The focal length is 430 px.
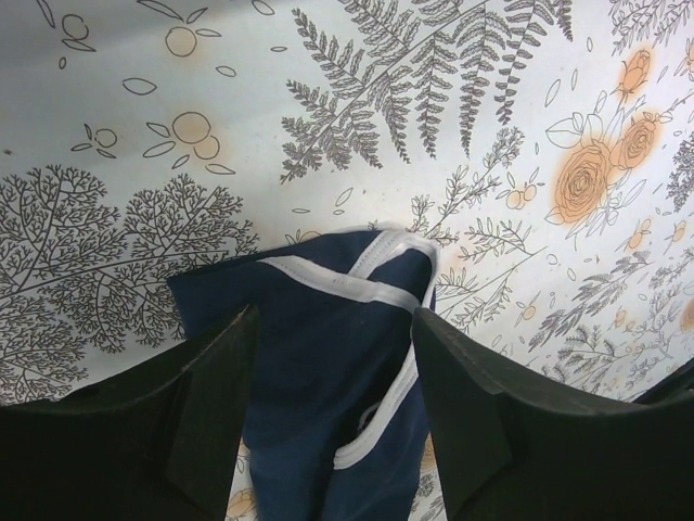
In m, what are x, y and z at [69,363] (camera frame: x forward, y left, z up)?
(0.144, 0.092, -0.034)

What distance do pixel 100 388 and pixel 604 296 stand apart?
293 mm

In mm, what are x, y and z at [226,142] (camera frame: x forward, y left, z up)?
(138, 37, 40)

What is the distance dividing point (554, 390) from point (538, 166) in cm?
15.4

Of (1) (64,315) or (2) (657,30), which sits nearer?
(1) (64,315)

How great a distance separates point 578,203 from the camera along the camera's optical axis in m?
0.226

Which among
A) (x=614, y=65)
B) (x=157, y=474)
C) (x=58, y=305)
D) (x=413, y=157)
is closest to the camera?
(x=157, y=474)

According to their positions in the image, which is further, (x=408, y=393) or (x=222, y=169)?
(x=408, y=393)

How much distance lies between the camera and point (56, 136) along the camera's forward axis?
0.387 ft

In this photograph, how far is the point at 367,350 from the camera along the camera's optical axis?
182 mm

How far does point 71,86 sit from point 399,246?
12.7 centimetres

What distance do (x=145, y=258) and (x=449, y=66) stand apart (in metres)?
0.131

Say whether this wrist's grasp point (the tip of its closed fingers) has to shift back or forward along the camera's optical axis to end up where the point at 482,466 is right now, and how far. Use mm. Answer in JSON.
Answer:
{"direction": "back", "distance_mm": 70}

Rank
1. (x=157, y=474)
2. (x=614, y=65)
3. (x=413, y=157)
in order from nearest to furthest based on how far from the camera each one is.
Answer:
(x=157, y=474), (x=413, y=157), (x=614, y=65)

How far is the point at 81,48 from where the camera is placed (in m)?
0.113

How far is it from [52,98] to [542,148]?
0.635ft

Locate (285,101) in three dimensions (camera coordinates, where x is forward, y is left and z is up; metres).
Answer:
(0.141, 0.017, 0.054)

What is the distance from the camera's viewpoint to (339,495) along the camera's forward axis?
0.196 meters

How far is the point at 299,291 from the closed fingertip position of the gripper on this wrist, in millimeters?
19

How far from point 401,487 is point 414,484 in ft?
0.038

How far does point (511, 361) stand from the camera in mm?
93

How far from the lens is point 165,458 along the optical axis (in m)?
0.071

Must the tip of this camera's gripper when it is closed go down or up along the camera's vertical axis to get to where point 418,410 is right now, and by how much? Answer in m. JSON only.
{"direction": "down", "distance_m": 0.049}

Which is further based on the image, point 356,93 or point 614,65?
point 614,65

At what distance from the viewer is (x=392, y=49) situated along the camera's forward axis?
0.489 feet

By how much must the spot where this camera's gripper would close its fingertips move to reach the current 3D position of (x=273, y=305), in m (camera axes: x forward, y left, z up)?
(0.009, 0.023, 0.003)

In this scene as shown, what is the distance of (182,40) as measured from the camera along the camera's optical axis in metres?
0.122
